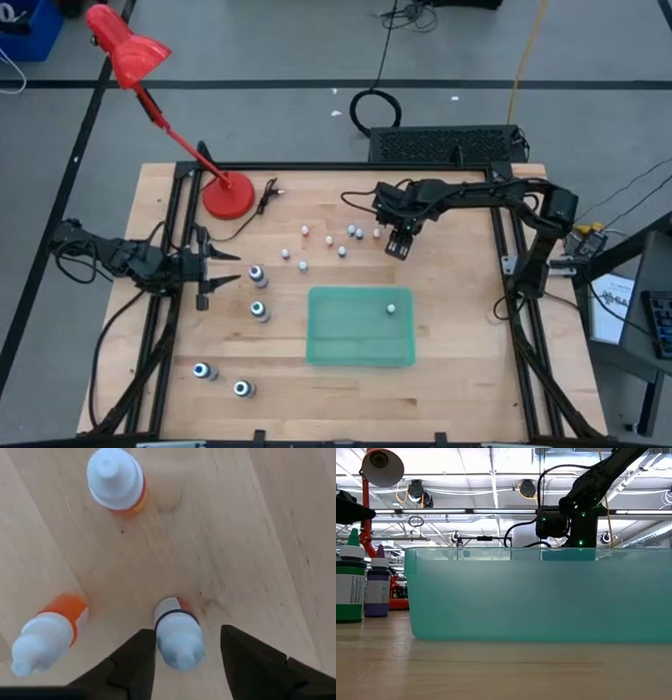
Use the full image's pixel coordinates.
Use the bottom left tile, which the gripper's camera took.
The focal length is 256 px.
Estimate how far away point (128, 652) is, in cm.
7.7
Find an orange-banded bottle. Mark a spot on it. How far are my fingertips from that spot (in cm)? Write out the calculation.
Where the fingertips would meet: at (189, 634), depth ~ 10.9 cm
Orange-banded bottle: at (116, 480), depth ~ 6.7 cm
Ahead = object depth - fingertip depth = 6.7 - 10.9 = -4.2 cm
Right of the fingertips ~ -2.3 cm
Down from the fingertips ~ -4.8 cm
Distance = sqrt(ahead**2 + right**2 + down**2) = sqrt((-4.2)**2 + (-2.3)**2 + (-4.8)**2) = 6.8 cm
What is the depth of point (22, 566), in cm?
11.3
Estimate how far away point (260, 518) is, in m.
0.112
